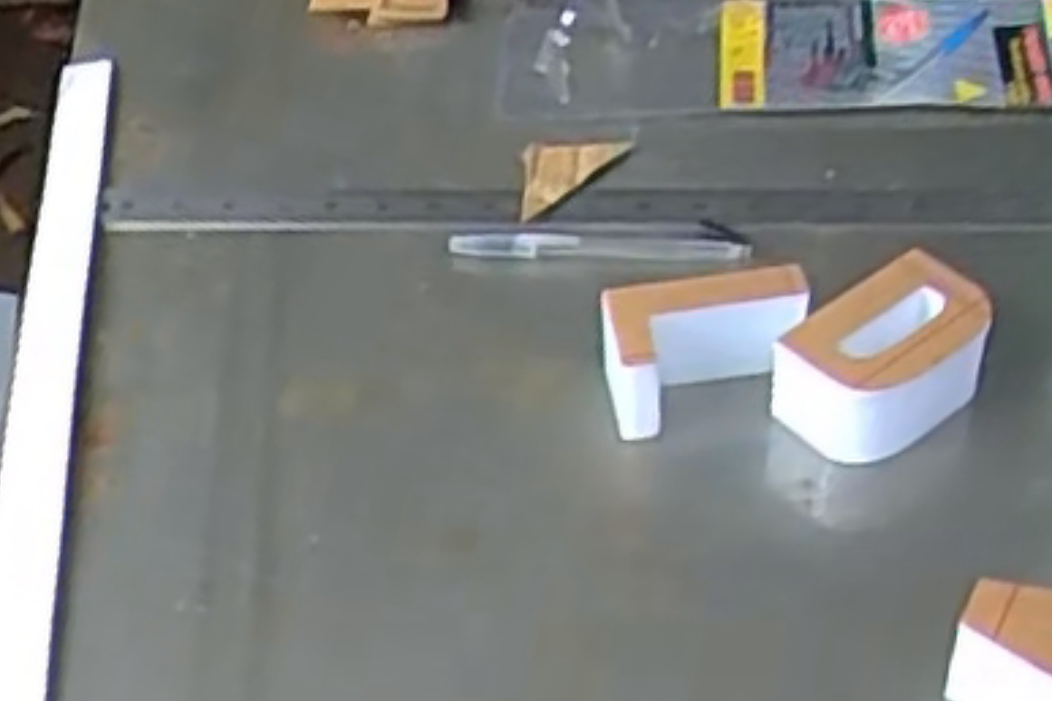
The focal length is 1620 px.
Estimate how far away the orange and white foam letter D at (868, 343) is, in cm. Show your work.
Edges: (786, 430), (986, 292)
Real span ≈ 9.9 cm
Apparent span = √((986 - 786)² + (430 - 292)²) = 243 px
Depth = focal length · real span / apparent span = 1620 · 9.9 / 243 = 66.0 cm
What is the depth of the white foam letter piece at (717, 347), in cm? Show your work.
Edges: (600, 311), (808, 311)
Real span ≈ 8.6 cm
Apparent span = 808 - 600 = 208 px
Depth = focal length · real span / apparent span = 1620 · 8.6 / 208 = 67.0 cm
